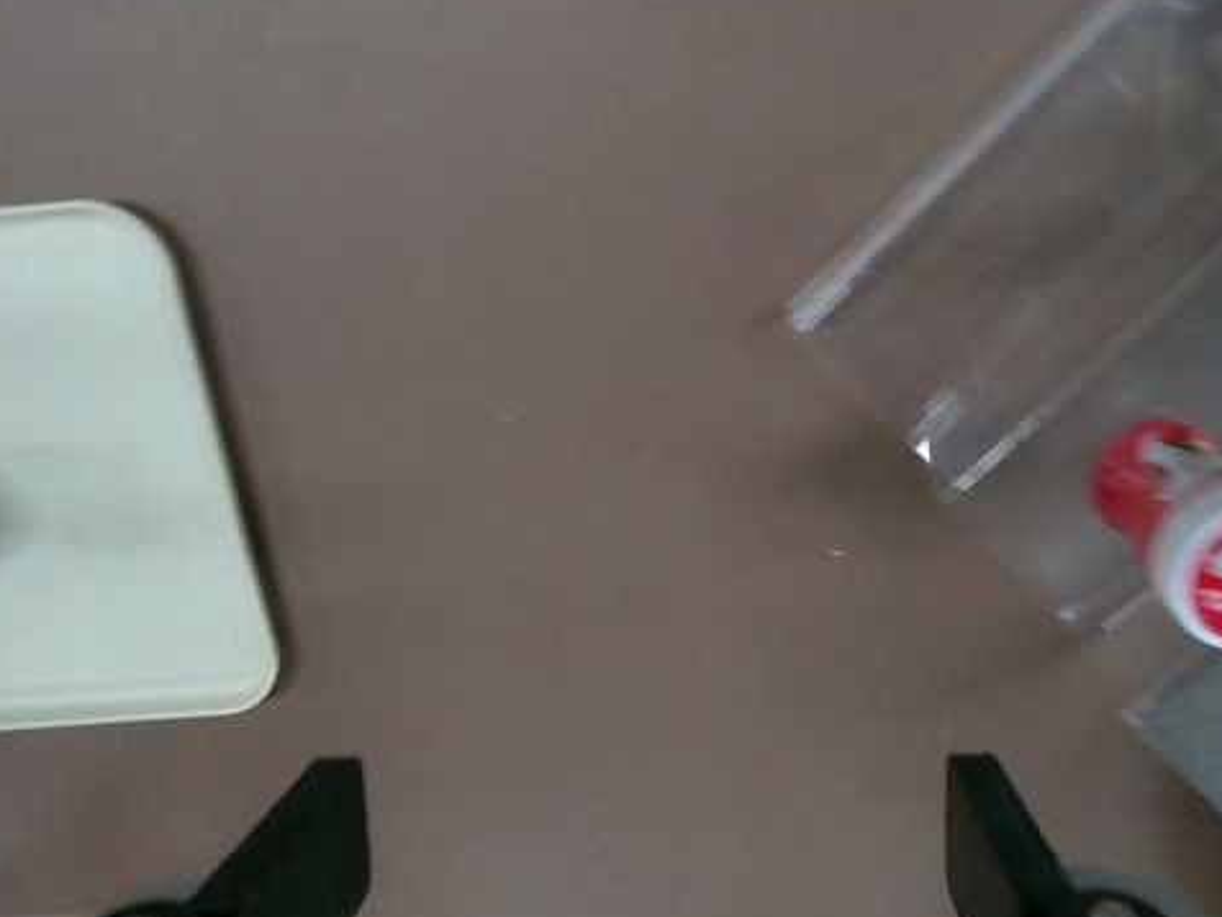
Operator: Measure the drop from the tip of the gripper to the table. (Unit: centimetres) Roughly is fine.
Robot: around 32 cm
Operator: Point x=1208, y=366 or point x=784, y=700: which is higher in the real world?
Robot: point x=1208, y=366
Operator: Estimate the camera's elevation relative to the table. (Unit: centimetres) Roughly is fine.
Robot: around 45 cm
